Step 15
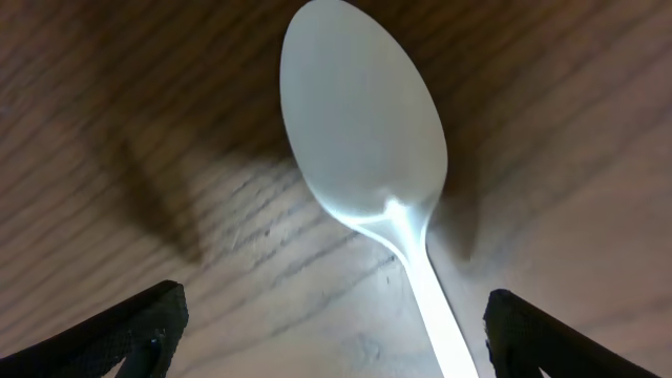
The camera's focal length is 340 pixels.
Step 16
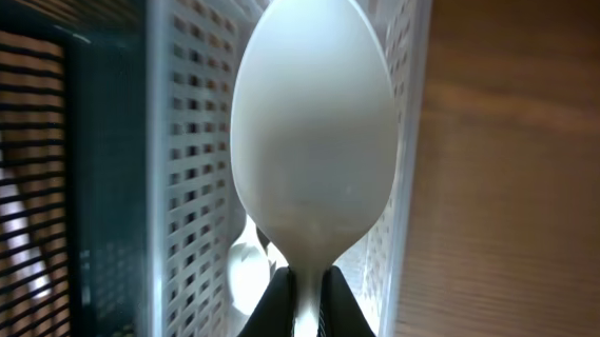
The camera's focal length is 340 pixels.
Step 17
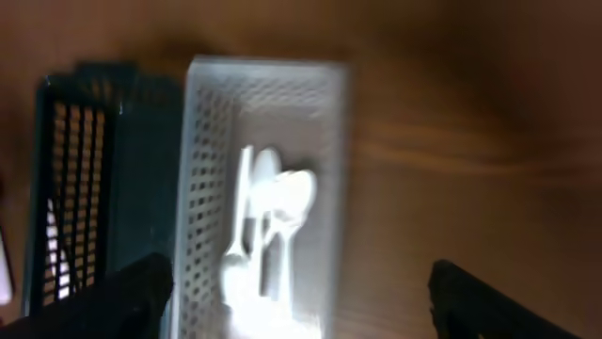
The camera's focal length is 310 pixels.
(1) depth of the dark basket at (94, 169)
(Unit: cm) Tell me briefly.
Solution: Roughly 30.5 cm from the viewpoint.
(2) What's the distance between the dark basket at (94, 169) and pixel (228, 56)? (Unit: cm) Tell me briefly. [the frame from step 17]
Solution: roughly 17.9 cm
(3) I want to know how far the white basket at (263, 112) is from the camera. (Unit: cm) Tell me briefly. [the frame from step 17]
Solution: 31.9 cm.
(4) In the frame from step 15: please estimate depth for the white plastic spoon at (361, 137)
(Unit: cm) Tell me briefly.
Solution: I'd say 8.4 cm.
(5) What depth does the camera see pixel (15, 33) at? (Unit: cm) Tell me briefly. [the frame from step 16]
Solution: I'd say 21.8 cm.
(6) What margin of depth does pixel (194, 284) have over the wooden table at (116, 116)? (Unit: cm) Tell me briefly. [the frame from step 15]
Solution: 2.3 cm, approximately.
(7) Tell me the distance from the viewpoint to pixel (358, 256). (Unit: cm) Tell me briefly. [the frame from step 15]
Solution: Roughly 10.4 cm from the viewpoint.
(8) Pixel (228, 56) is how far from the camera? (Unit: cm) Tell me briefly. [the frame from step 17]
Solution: The camera is 32.3 cm from pixel (228, 56).
